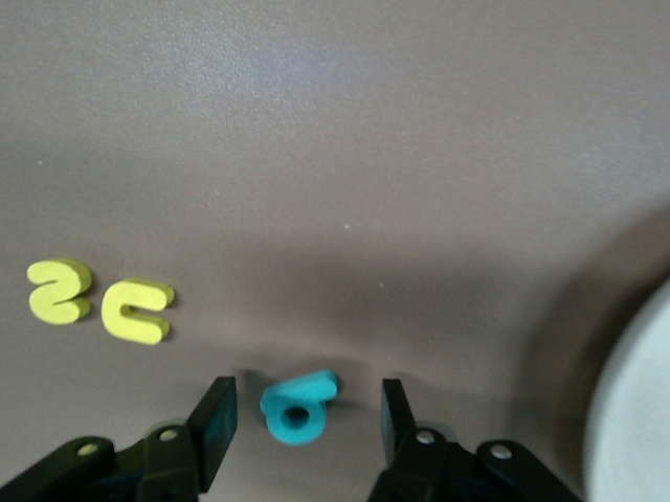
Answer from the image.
The distance between the camera and the spot at pixel (x=313, y=346) comes out to 0.164 m.
The distance between the camera and the spot at pixel (x=376, y=309) comes out to 0.161 m.
The distance between the camera and the spot at pixel (x=300, y=372) comes out to 0.166 m.
The distance between the camera and the spot at pixel (x=147, y=453) comes out to 0.107 m.
The distance between the camera and the spot at pixel (x=254, y=126) comes out to 0.149 m.
